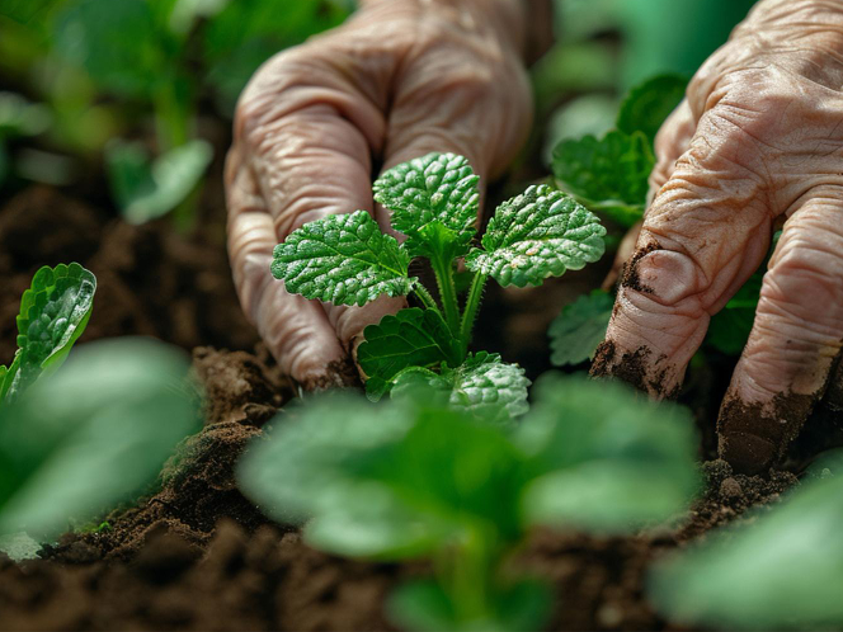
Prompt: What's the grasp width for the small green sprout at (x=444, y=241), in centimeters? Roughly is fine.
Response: 8 centimeters

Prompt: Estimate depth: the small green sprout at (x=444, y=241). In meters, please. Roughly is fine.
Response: 0.31 meters

